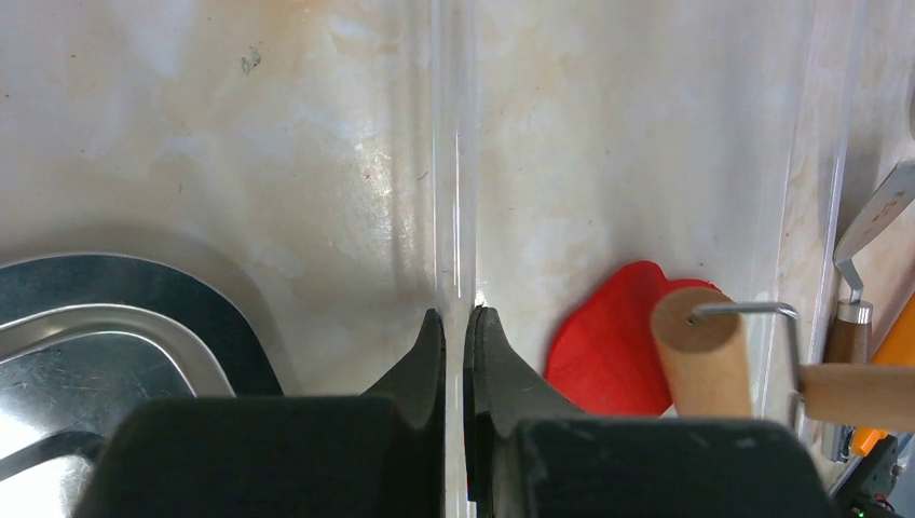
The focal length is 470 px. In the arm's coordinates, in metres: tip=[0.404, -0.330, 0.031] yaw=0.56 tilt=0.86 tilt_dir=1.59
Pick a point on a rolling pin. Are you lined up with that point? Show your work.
Rolling pin: at (856, 394)
Spot straight below the gripper: (445, 309)
Offset right in the picture ≈ 0.126 m
Offset up in the picture ≈ -0.031 m
Picture right, in the arm's axes = (cos(yaw), sin(yaw)) = (cos(0.56), sin(0.56)) = (0.847, 0.531)
Picture up, in the arm's axes = (-sin(yaw), cos(yaw)) = (-0.531, 0.847)
Move = offset right · picture right + offset up · picture up = 0.126 · (0.847, 0.531) + (-0.031) · (-0.531, 0.847) = (0.123, 0.041) m
Target = tip + move = (0.404, -0.330) + (0.123, 0.041) = (0.527, -0.289) m
Length of the move = √(0.123² + 0.041²) = 0.130 m
Lined up (within 0.02 m)? 0.130 ≥ 0.02, so no
